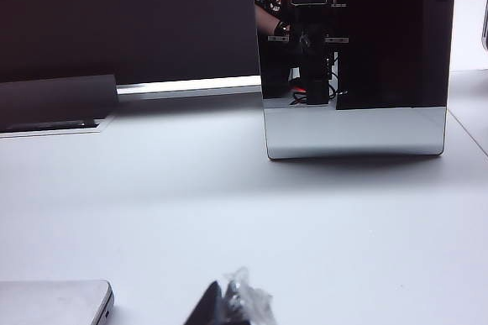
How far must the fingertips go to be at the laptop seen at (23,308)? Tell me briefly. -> The Euclidean distance from the gripper fingertips to the laptop seen at (23,308) is 0.251 m.
